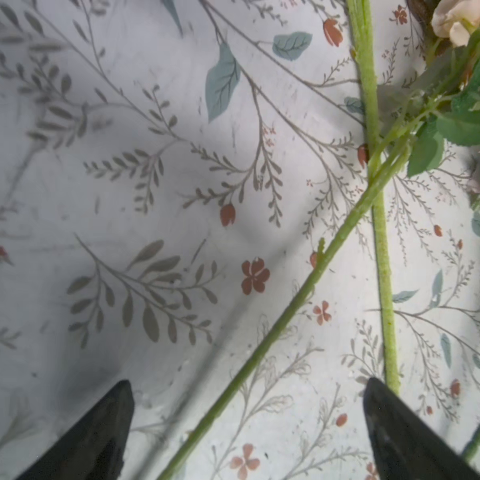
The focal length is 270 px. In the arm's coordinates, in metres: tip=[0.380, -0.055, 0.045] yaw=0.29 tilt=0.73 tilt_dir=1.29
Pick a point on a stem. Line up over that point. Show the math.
Stem: at (363, 27)
Where the gripper would land: (219, 367)
Offset right in the picture ~ 0.089 m
Offset up in the picture ~ 0.184 m
Picture right, in the arm's axes = (cos(yaw), sin(yaw)) = (cos(0.29), sin(0.29)) = (0.958, 0.286)
Picture up, in the arm's axes = (-sin(yaw), cos(yaw)) = (-0.286, 0.958)
Move = offset right * picture right + offset up * picture up = 0.089 * (0.958, 0.286) + 0.184 * (-0.286, 0.958) = (0.033, 0.202) m
New position = tip + move = (0.380, -0.055) + (0.033, 0.202) = (0.413, 0.147) m
Distance to move = sqrt(0.033**2 + 0.202**2) = 0.205 m
Lined up already (within 0.02 m)? 0.205 >= 0.02, so no
